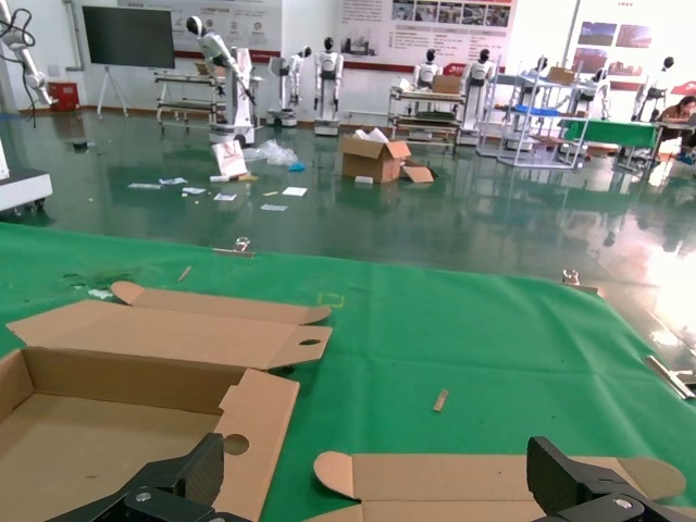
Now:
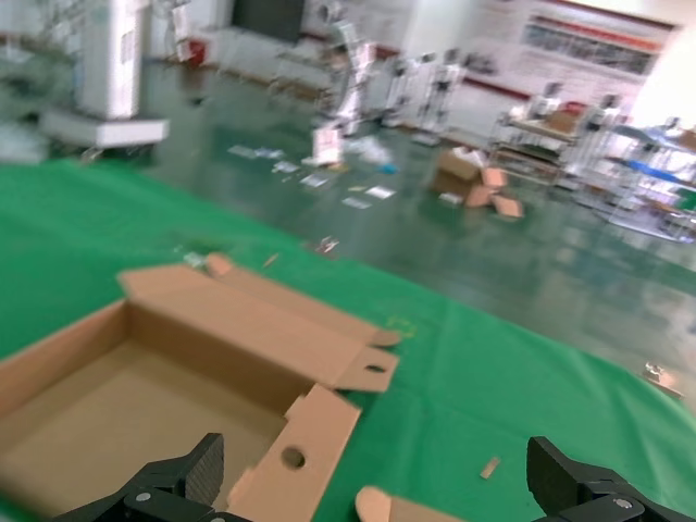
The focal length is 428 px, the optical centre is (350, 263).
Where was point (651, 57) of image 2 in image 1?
[511, 8]
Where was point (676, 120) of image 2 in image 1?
[546, 59]
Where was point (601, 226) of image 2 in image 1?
[509, 171]
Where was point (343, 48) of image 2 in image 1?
[222, 57]
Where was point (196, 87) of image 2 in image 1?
[76, 132]
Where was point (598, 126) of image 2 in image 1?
[482, 81]
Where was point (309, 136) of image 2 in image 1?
[212, 153]
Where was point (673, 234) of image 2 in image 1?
[571, 163]
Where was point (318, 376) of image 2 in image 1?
[249, 364]
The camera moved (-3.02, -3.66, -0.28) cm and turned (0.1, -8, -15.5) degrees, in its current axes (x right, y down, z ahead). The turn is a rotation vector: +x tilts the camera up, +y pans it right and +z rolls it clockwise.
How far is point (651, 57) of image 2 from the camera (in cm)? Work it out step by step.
Same point in image 1: (511, 8)
Lens distortion: small
Corrected for the turn = (511, 8) rotated by (-0.1, 8, 15.5) degrees = (652, 54)
Parallax in y = 54 - 57 = -3 px, too small to triangulate
Depth ≈ 506.6 cm
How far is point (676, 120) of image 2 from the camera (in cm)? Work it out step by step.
Same point in image 1: (546, 59)
Lens distortion: small
Corrected for the turn = (546, 59) rotated by (-0.1, 8, 15.5) degrees = (676, 115)
Parallax in y = 115 - 120 = -5 px, too small to triangulate
Depth ≈ 490.6 cm
